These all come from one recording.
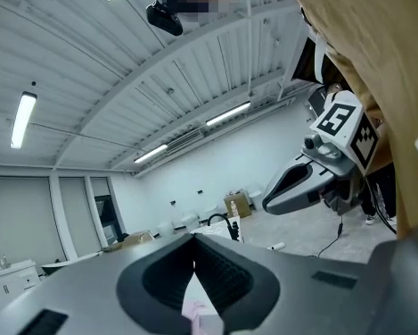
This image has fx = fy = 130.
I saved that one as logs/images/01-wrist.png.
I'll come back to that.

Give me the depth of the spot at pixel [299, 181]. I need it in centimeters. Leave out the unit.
19
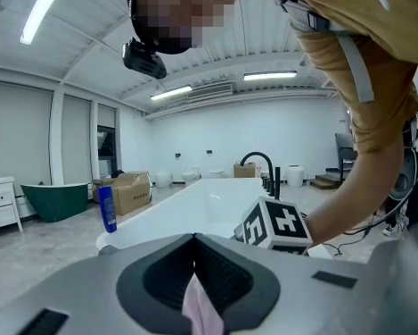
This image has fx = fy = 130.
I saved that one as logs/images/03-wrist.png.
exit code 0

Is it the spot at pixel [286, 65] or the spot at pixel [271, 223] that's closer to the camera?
spot at pixel [271, 223]
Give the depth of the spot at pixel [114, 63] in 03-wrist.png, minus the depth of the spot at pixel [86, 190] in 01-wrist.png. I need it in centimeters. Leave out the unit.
-94
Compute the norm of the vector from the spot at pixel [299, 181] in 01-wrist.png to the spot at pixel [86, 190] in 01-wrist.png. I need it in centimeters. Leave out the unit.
442
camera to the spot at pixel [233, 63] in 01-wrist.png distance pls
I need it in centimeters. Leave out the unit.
215
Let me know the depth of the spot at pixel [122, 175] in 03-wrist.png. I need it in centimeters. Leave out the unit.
241
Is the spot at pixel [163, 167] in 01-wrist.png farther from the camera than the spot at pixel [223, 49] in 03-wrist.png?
Yes
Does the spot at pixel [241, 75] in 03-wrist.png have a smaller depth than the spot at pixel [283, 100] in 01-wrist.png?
Yes
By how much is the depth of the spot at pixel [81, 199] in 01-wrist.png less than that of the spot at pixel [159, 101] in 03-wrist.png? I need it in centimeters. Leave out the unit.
141
